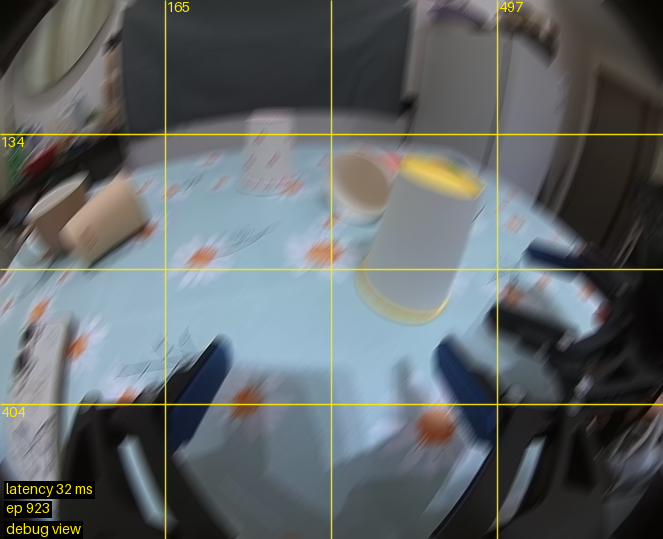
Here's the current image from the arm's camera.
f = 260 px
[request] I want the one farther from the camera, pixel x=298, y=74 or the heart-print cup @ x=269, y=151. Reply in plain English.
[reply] Comparing how far pixel x=298, y=74 and the heart-print cup @ x=269, y=151 are from the camera, the farther is pixel x=298, y=74.
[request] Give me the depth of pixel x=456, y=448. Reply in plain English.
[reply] The distance between the lens and pixel x=456, y=448 is 0.099 meters.
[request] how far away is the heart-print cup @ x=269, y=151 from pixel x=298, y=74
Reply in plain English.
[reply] Between pixel x=298, y=74 and the heart-print cup @ x=269, y=151, the distance is 0.740 meters.
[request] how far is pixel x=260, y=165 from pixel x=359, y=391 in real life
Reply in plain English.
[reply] The estimated distance from pixel x=260, y=165 to pixel x=359, y=391 is 0.261 meters.
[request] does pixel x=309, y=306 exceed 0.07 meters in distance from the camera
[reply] Yes
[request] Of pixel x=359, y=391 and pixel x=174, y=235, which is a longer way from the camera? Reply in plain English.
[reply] Depth comparison of pixel x=359, y=391 and pixel x=174, y=235: the farther is pixel x=174, y=235.
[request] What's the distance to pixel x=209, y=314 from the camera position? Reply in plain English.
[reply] The estimated depth of pixel x=209, y=314 from the camera is 0.155 meters.
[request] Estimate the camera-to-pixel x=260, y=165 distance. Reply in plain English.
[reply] The distance between the lens and pixel x=260, y=165 is 0.277 meters.
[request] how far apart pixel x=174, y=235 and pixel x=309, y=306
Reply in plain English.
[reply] From pixel x=174, y=235 to pixel x=309, y=306 it is 0.159 meters.
